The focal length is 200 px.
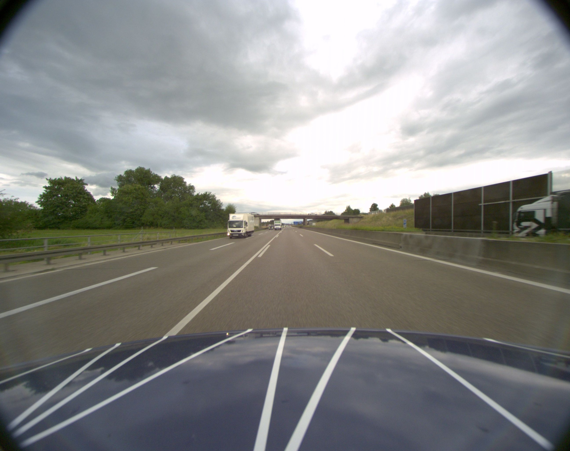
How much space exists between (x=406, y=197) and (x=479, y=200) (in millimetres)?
43731

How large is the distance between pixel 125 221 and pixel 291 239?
7304 centimetres

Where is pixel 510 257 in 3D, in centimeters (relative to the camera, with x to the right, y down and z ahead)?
(651, 87, 580)

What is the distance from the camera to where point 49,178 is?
65.6 meters

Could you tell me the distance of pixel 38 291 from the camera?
5.76 metres

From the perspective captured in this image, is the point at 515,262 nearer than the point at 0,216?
Yes

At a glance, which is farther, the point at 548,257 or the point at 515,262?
the point at 515,262

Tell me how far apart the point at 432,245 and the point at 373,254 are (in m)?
2.66

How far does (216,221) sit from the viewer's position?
246ft

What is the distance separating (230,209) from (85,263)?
70.1 meters

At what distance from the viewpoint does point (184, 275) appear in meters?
7.18

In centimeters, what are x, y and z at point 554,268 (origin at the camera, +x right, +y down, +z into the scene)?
(650, 99, 485)

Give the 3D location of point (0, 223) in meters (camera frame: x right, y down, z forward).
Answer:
(-32.87, -0.52, 23.01)

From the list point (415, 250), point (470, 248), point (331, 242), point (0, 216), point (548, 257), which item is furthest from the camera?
point (0, 216)

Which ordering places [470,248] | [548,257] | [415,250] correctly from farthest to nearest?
[415,250] > [470,248] > [548,257]

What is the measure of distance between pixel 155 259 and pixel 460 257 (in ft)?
46.3

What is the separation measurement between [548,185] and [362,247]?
949 inches

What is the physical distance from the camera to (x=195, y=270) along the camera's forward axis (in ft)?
26.0

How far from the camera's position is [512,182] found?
24.3m

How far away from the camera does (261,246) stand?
16571mm

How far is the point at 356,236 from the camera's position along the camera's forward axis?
62.2 ft

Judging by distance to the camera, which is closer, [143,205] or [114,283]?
[114,283]

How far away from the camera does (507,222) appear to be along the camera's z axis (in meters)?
24.9
